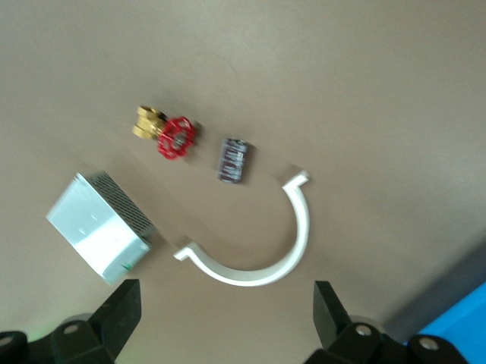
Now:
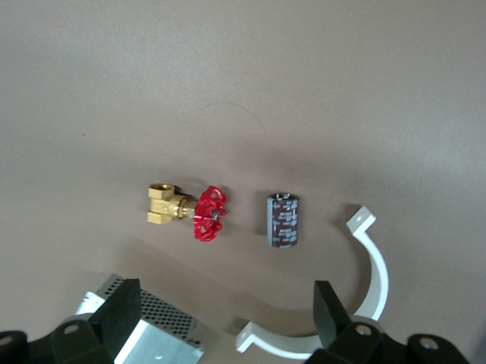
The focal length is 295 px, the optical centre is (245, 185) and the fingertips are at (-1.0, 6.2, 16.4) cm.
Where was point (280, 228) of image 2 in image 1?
[225, 164]
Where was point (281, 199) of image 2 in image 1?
[234, 142]
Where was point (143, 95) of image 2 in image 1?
[153, 33]
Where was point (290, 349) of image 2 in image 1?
[216, 272]
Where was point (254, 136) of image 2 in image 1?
[229, 87]
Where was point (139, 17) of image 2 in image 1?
out of view
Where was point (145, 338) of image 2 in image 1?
[110, 221]
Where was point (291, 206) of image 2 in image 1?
[238, 149]
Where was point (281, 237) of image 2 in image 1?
[224, 172]
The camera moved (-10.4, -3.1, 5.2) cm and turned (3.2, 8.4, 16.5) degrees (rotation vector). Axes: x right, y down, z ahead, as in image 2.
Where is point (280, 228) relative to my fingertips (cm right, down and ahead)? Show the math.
Match in image 1: (225, 164)
Lens distortion: small
With the camera's turn undone = (225, 164) rotated by (-3.2, -8.4, -16.5) degrees = (179, 193)
Disparity in x = 179 - 280 = -101 px
Pixels from centre = 179 - 245 = -66 px
Depth = (focal length × move right - pixels from centre × move ahead) / disparity = (295 × (-10.4) - (-66) × 5.2) / (-101) = (-3068 - (-343.2)) / (-101) = -2724.8 / (-101) = 27.0 cm
Right of the camera = (x - centre x) × depth / focal length = (280 - 245) × 27.0 / 295 = 3.2 cm
Down from the camera = (y - centre y) × depth / focal length = (228 - 185) × 27.0 / 295 = 3.9 cm
From the fingertips = (right, down, depth) - fingertips = (3.2, 3.9, 27.0) - (-1.0, 6.2, 16.4) = (4.2, -2.3, 10.6) cm
Would the fingertips close on that exact spot? no
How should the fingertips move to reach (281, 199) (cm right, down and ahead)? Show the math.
Match in image 1: (234, 142)
Lens distortion: small
With the camera's turn undone = (234, 142) rotated by (-3.2, -8.4, -16.5) degrees = (181, 169)
Disparity in x = 181 - 281 = -100 px
Pixels from centre = 181 - 245 = -64 px
Depth = (focal length × move right - pixels from centre × move ahead) / disparity = (295 × (-10.4) - (-64) × 5.2) / (-100) = (-3068 - (-332.8)) / (-100) = -2735.2 / (-100) = 27.4 cm
Right of the camera = (x - centre x) × depth / focal length = (281 - 245) × 27.4 / 295 = 3.3 cm
Down from the camera = (y - centre y) × depth / focal length = (199 - 185) × 27.4 / 295 = 1.3 cm
From the fingertips = (right, down, depth) - fingertips = (3.3, 1.3, 27.4) - (-1.0, 6.2, 16.4) = (4.3, -4.9, 11.0) cm
Would the fingertips close on that exact spot? no
